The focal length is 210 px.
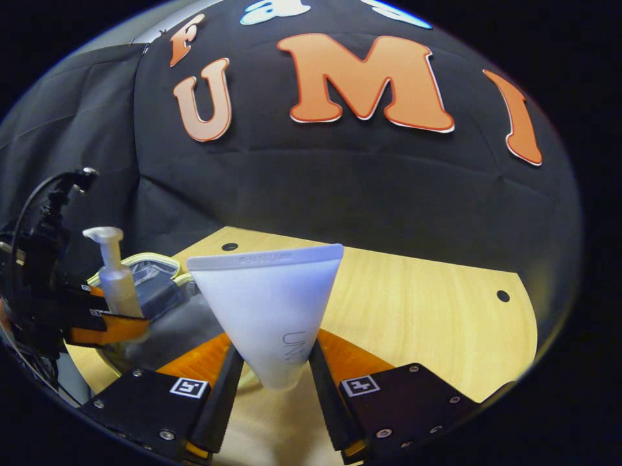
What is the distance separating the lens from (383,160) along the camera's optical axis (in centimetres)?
21.7

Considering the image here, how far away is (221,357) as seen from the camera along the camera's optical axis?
0.09 metres

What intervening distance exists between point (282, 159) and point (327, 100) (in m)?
0.11

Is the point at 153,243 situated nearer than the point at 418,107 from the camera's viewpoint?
No

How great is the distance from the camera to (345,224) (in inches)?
11.48

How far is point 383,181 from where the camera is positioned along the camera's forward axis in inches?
9.18

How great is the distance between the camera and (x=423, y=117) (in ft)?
0.55

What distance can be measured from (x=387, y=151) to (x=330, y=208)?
11.7 centimetres

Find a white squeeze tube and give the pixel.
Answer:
[273,304]

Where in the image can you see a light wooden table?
[425, 317]

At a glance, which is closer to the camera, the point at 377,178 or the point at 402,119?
the point at 402,119

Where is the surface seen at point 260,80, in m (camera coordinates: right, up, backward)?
(-0.052, 0.228, -0.198)

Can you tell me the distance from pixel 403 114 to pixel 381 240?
18.7 cm

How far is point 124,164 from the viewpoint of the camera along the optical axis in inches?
16.54

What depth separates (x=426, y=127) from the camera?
0.17 m

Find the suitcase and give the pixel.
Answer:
(159,272)

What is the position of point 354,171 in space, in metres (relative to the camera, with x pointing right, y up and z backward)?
(0.054, 0.083, -0.239)

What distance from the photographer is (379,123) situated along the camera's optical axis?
7.52 inches

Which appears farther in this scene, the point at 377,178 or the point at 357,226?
the point at 357,226

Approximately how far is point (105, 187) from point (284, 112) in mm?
659
